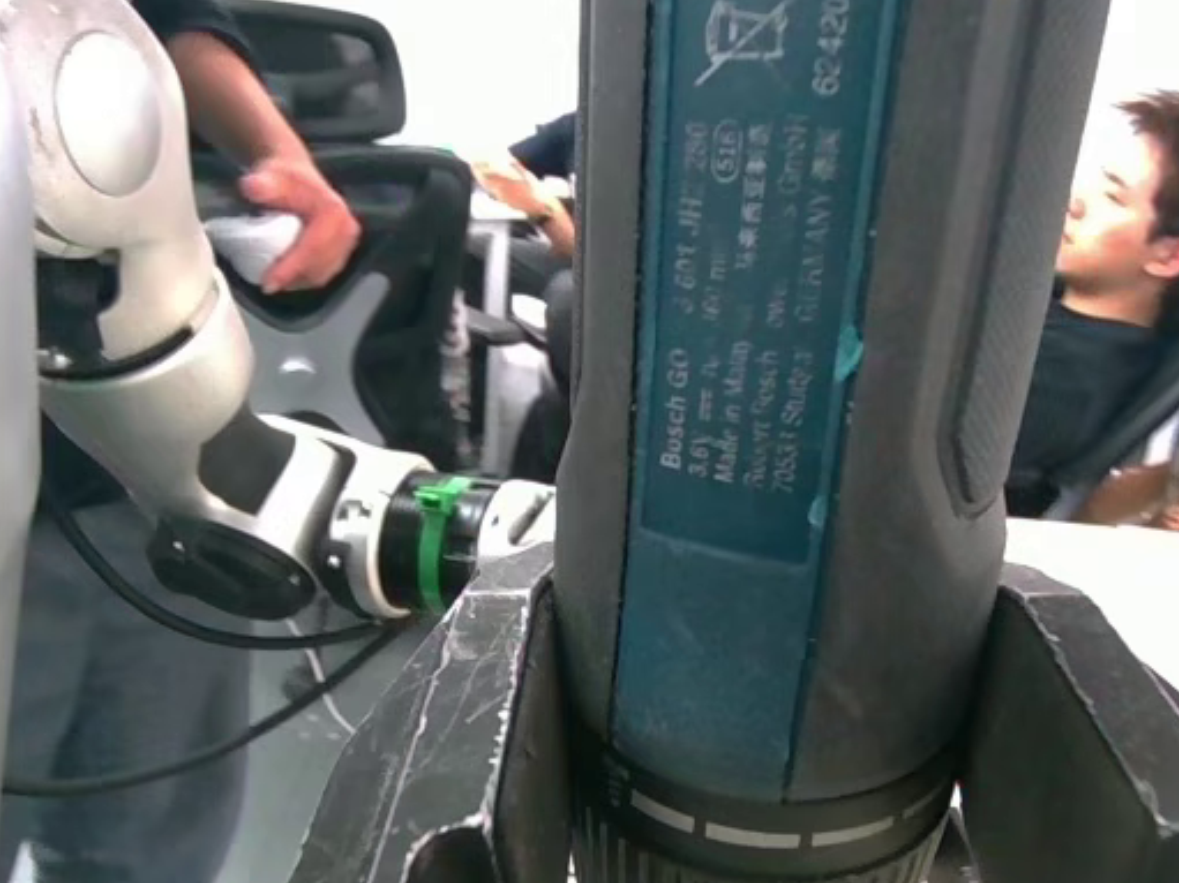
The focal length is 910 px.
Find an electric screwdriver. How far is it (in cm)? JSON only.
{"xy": [834, 111], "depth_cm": 5.5}
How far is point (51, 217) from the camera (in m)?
0.24
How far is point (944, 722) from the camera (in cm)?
7.6
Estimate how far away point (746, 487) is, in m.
0.06
